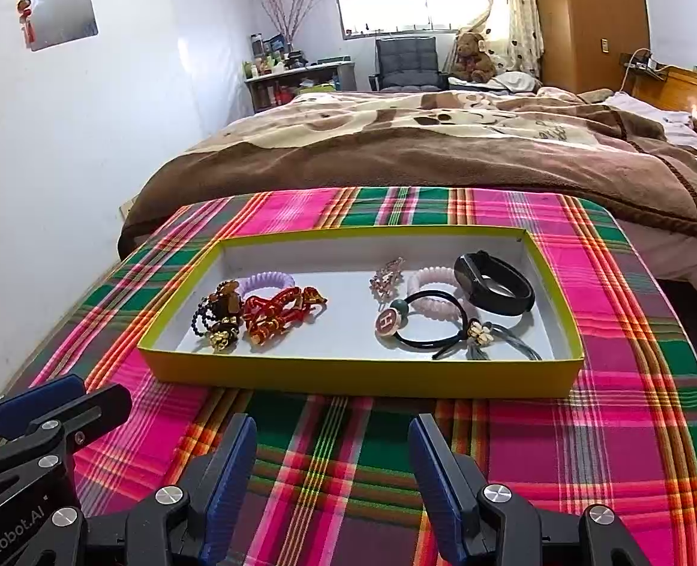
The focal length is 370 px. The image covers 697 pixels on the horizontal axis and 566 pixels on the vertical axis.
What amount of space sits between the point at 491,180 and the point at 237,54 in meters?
2.47

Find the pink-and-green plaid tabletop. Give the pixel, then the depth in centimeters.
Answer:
(333, 528), 14.3 centimeters

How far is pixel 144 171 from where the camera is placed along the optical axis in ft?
5.26

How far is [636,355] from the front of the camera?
0.642 ft

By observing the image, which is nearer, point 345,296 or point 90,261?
point 345,296

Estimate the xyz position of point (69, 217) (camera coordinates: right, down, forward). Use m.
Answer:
(-1.144, -0.317, 1.202)

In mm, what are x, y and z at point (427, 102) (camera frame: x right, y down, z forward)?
(317, -722, 1322)

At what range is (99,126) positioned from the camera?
129.2 cm

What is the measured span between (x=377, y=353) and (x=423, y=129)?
831mm

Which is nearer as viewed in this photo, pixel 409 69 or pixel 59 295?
pixel 59 295

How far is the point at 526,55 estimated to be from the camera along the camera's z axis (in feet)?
7.01

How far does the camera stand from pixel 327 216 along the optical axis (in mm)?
418

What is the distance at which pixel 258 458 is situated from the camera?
7.04 inches

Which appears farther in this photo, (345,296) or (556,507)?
(345,296)

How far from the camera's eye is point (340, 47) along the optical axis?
2548mm

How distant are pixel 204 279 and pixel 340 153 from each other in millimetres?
612

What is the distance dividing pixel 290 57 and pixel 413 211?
2739 millimetres

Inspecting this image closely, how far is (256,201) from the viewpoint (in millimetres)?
495
